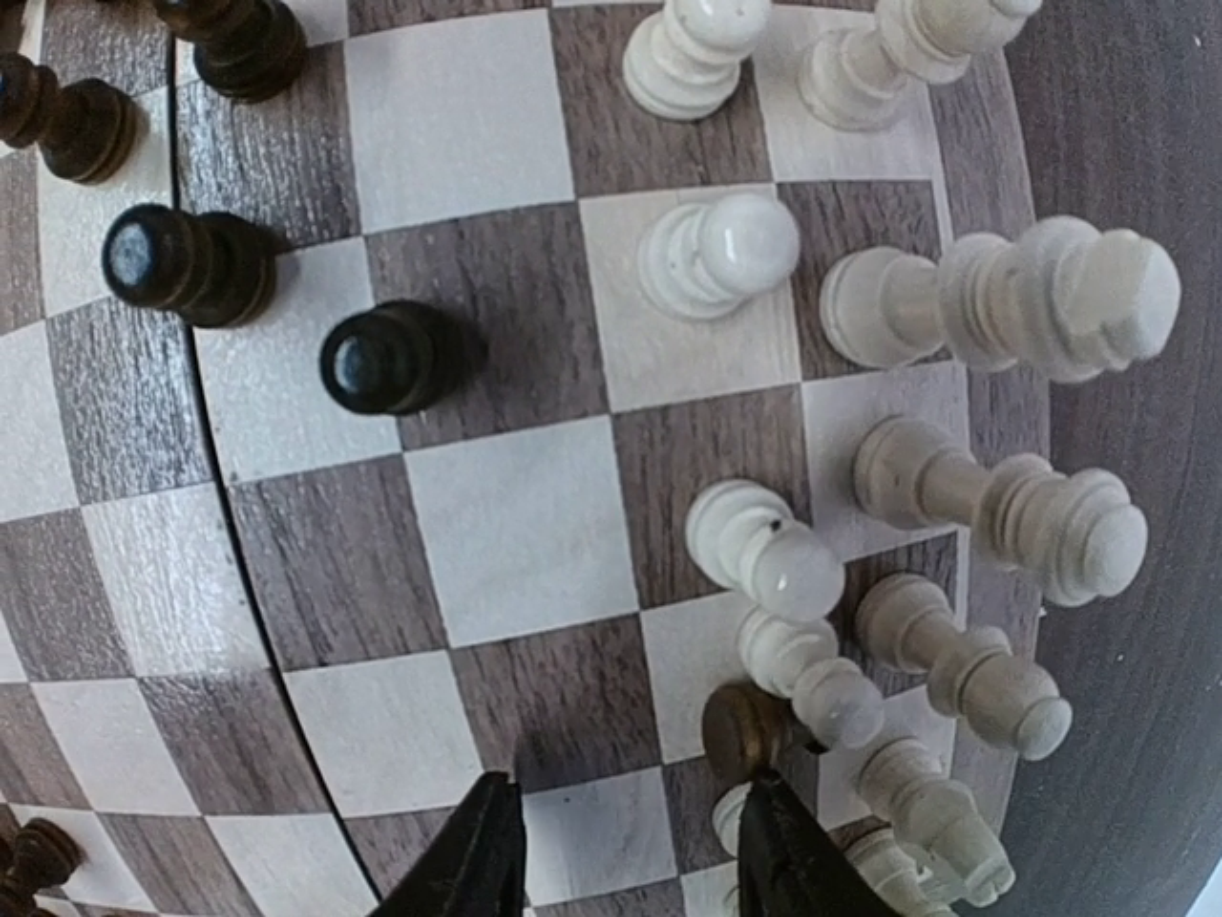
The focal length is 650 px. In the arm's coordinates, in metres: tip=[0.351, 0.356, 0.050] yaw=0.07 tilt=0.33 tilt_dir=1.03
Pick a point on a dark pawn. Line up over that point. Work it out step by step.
Dark pawn: pixel (205, 268)
Going straight down, the gripper lands at: (619, 766)
Gap right in the picture ≈ -0.048 m
Gap up in the picture ≈ 0.081 m
Picture right, in the arm's axes = (cos(yaw), sin(yaw)) = (cos(0.07), sin(0.07)) = (0.998, 0.070)
Picture up, in the arm's axes = (-sin(yaw), cos(yaw)) = (-0.070, 0.998)
Move = gap right × picture right + gap up × picture up = -0.048 × (0.998, 0.070) + 0.081 × (-0.070, 0.998) = (-0.054, 0.077) m
Target = tip + move = (0.351, 0.356) + (-0.054, 0.077) = (0.297, 0.433) m
Length of the move = √((-0.054)² + 0.077²) = 0.094 m
Lined up to begin with (within 0.02 m)? 0.094 ≥ 0.02, so no
